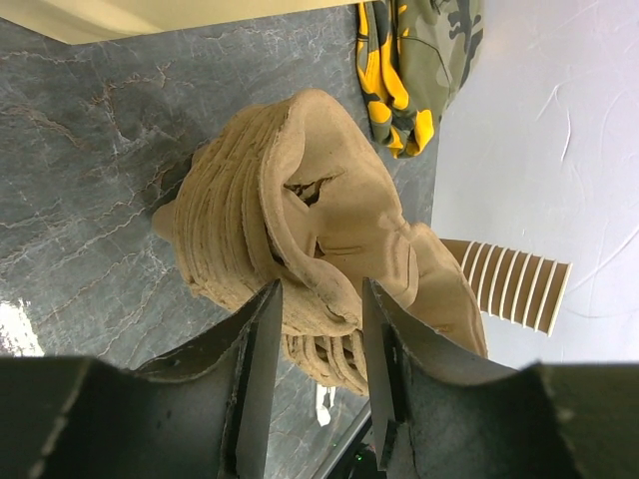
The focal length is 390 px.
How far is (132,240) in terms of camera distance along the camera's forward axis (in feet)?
0.67

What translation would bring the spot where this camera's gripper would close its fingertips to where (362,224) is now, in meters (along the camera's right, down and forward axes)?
(0.023, -0.028, 0.078)

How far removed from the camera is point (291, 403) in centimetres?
37.5

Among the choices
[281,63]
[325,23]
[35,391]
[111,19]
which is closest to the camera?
[35,391]

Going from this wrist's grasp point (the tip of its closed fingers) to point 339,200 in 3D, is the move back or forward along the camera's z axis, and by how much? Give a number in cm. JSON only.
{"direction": "forward", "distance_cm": 7.6}

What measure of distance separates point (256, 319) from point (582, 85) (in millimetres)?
575

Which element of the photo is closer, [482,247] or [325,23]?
[325,23]

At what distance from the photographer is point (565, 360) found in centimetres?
63.8

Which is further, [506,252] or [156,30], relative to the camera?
[506,252]

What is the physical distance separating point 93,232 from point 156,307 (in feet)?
0.20

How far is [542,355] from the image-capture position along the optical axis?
0.66 m

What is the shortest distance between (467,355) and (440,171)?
59.2 cm

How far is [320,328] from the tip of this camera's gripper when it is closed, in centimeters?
3.5

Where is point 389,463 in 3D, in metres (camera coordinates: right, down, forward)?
(0.015, 0.052, 0.090)

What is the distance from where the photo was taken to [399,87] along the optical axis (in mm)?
375

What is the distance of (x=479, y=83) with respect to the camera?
0.56 m

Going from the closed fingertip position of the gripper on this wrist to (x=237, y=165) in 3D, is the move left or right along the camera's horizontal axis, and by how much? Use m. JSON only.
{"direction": "left", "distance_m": 0.035}

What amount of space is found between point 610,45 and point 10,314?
63.2 cm

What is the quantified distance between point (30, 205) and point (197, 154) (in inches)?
3.39

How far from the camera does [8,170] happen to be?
152 millimetres

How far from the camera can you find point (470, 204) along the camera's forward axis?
24.79 inches

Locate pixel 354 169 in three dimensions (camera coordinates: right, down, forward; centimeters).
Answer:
(1.6, -3.9, 21.3)

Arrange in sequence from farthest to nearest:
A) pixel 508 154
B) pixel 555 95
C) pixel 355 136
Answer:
1. pixel 508 154
2. pixel 555 95
3. pixel 355 136

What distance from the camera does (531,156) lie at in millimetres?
560

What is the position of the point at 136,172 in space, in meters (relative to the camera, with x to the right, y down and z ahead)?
(-0.096, -0.035, 0.197)

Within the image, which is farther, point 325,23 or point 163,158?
point 325,23

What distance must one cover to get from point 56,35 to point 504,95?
1.818 feet
